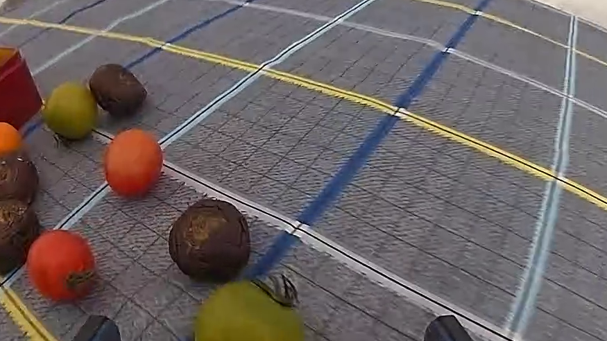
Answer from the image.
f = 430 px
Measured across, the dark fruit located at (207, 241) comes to 3.3 cm.
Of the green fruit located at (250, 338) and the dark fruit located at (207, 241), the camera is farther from the dark fruit.
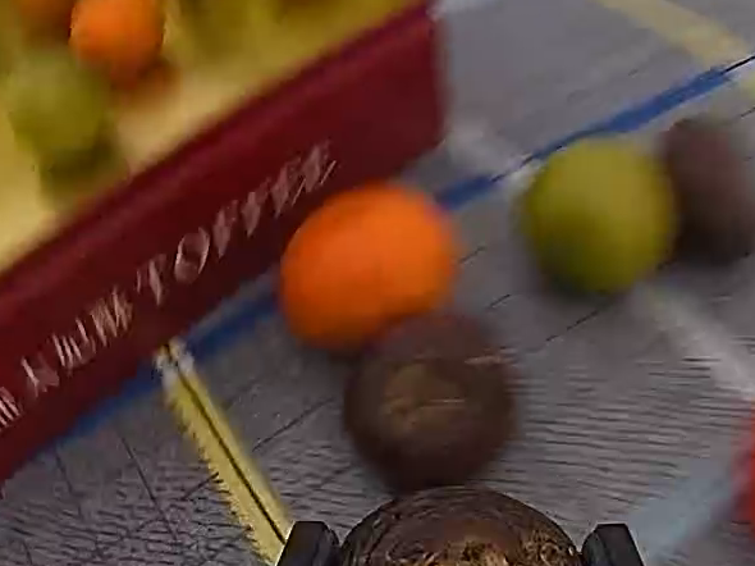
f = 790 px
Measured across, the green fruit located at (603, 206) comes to 3.7 cm.
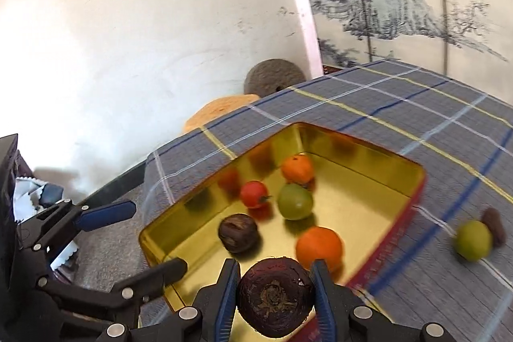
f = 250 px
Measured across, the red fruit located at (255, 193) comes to 3.1 cm.
